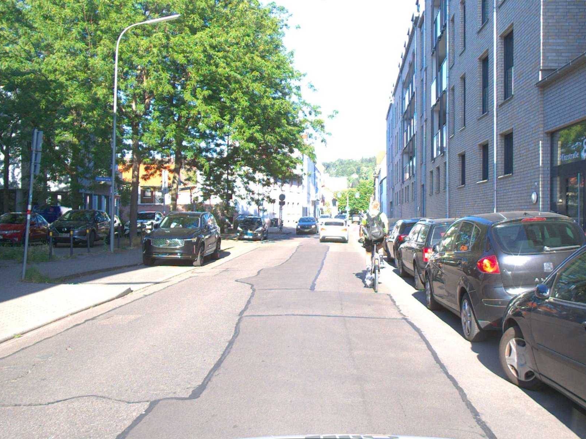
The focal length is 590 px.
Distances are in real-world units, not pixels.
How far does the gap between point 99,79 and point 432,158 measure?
681 inches

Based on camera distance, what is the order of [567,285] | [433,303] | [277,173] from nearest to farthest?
[567,285] < [433,303] < [277,173]

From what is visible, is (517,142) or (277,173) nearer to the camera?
(517,142)

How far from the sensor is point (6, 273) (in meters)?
14.8

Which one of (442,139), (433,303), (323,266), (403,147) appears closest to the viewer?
(433,303)

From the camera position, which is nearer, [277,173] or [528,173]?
[528,173]

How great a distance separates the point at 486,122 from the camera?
1950 cm

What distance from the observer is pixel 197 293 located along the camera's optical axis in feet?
40.3

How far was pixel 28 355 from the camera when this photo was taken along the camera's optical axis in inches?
275

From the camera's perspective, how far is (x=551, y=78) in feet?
44.0

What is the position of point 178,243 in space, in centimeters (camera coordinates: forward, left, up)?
(1963, 376, -75)

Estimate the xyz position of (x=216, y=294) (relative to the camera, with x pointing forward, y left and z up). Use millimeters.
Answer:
(12102, 1543, -1450)

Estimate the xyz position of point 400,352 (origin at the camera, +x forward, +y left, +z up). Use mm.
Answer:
(6719, -1227, -1456)

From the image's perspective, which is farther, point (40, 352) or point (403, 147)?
point (403, 147)

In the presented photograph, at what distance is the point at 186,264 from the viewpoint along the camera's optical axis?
21.3 metres

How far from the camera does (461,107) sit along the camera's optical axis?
2349cm

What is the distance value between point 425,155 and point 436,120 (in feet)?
9.01

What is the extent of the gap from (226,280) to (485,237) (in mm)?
8747

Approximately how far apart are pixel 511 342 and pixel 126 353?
4.20 meters

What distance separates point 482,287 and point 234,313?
410 cm

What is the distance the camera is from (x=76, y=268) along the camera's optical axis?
664 inches

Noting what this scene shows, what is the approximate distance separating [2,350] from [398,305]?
622cm

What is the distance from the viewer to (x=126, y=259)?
70.0 ft
